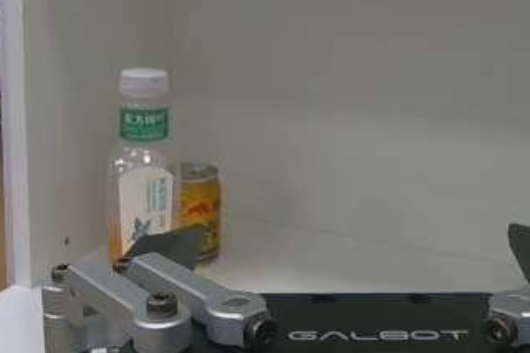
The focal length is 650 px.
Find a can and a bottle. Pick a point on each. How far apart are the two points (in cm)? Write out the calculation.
Can: at (201, 189), depth ≈ 62.9 cm
Bottle: at (143, 189), depth ≈ 53.8 cm
Difference in the image plane ≈ 3.4 cm
Depth difference = 62.9 − 53.8 = 9.1 cm
Distance = √(difference in the image plane² + depth difference²) = √(3.4² + 9.1²) = 9.7 cm
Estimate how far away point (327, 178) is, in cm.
73.4
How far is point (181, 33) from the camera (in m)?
0.763
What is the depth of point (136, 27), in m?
0.696
